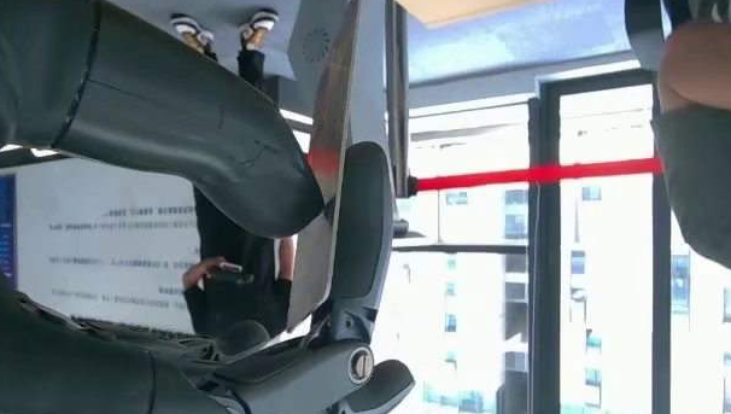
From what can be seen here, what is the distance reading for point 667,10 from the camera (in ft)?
3.06

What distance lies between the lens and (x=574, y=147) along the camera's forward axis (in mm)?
3657

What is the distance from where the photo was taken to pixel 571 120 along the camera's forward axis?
12.046 ft

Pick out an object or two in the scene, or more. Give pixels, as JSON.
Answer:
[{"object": "thin card", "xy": [332, 151]}]

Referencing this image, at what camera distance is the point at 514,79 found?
3.51 metres

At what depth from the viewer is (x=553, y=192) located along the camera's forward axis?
346.9 centimetres

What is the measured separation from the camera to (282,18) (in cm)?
264.5
